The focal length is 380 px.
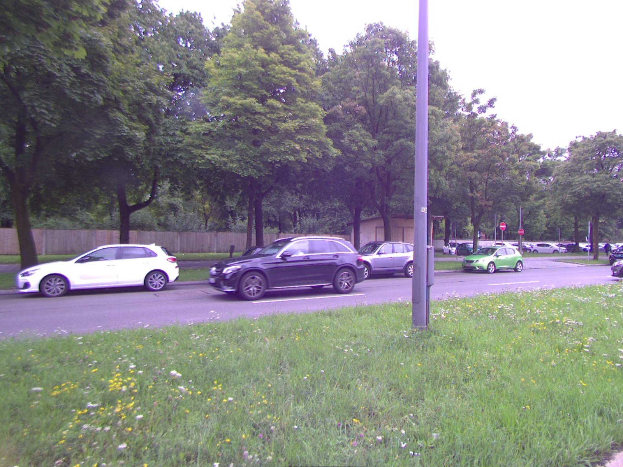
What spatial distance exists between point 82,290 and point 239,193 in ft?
54.5

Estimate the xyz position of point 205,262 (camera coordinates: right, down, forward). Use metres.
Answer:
(-5.50, 1.43, 20.28)

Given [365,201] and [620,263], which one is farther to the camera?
[365,201]

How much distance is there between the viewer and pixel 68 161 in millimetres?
18141

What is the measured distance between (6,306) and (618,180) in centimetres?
3810

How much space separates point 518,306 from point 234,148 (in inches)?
458

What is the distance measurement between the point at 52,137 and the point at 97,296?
299 inches

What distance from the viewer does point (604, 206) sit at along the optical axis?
3254 centimetres

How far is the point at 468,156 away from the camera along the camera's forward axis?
23.1m

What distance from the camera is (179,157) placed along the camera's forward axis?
18.2m

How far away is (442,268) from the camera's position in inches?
840

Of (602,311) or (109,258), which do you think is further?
(109,258)

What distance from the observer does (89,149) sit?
11.9 metres

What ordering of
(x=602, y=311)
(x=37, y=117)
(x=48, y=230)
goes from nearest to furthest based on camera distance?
(x=602, y=311)
(x=37, y=117)
(x=48, y=230)

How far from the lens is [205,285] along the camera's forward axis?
13238 mm

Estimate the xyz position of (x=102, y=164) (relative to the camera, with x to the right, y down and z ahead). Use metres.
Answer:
(-9.02, -2.88, 17.07)

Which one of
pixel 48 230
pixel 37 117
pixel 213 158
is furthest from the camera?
pixel 48 230

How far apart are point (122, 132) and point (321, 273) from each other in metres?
7.32

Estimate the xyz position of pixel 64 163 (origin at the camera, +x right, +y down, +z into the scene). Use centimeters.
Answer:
(-1218, -330, 1952)

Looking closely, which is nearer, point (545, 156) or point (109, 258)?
point (109, 258)

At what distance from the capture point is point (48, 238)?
28.8 metres

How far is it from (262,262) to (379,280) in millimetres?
5844

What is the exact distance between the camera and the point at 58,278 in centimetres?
1114
